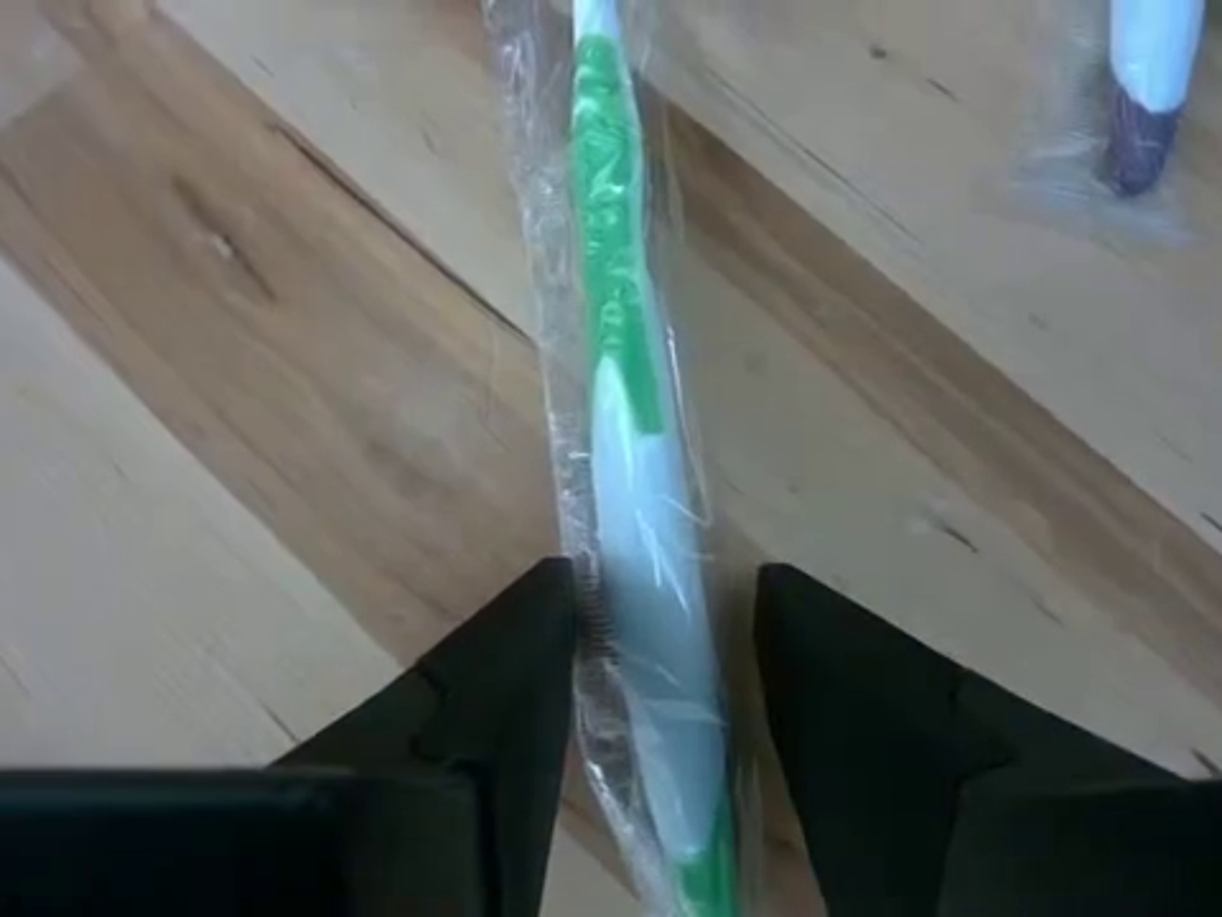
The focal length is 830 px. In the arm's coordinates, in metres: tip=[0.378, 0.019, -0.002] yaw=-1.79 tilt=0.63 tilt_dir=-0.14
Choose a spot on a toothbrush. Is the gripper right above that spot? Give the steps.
Toothbrush: at (655, 599)
Spot straight below the gripper: (682, 609)
Error right in the picture ≈ -0.003 m
Error up in the picture ≈ -0.001 m
Picture right, in the arm's axes = (cos(yaw), sin(yaw)) = (cos(-1.79), sin(-1.79)) = (-0.217, -0.976)
Picture up, in the arm's axes = (-sin(yaw), cos(yaw)) = (0.976, -0.217)
Move = error right × picture right + error up × picture up = -0.003 × (-0.217, -0.976) + (-0.001) × (0.976, -0.217) = (0.000, 0.003) m
Goal = tip + move = (0.378, 0.019) + (0.000, 0.003) = (0.378, 0.022) m
Distance to move = √(0.000² + 0.003²) = 0.003 m
Lined up (within 0.02 m)? 0.003 < 0.02, so yes
